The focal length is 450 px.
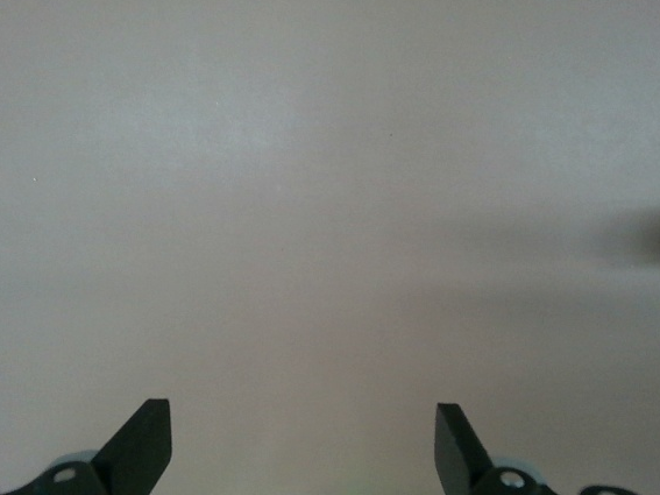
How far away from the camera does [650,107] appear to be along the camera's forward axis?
0.58 m

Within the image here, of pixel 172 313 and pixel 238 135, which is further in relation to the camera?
pixel 172 313

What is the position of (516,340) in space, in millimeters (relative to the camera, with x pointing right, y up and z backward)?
(266, -133, -638)

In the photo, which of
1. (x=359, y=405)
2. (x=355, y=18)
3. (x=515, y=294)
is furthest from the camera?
(x=359, y=405)

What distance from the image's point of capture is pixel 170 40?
59.9 centimetres

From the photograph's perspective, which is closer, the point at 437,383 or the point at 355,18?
the point at 355,18

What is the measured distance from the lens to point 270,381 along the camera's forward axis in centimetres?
67.2

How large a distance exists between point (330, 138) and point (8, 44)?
453mm

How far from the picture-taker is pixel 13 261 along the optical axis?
2.185 feet

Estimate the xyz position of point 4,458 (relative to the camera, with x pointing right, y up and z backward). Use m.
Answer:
(-0.533, -0.344, -0.726)

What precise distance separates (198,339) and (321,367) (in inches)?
7.41

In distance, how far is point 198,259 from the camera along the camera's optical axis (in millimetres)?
647

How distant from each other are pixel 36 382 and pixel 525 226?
30.32 inches

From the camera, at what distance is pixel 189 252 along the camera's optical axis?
646 millimetres

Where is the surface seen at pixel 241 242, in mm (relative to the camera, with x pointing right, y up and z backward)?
(-125, 6, -640)

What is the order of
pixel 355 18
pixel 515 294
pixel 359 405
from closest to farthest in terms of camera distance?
pixel 355 18
pixel 515 294
pixel 359 405

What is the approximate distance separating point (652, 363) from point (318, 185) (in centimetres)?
53.7

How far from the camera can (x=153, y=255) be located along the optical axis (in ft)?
2.13

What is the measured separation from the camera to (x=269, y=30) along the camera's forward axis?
23.21 inches

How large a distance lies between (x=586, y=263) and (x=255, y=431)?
1.772 ft

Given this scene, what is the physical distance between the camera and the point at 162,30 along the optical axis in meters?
0.60

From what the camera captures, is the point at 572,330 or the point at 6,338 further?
the point at 6,338

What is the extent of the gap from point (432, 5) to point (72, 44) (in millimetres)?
477
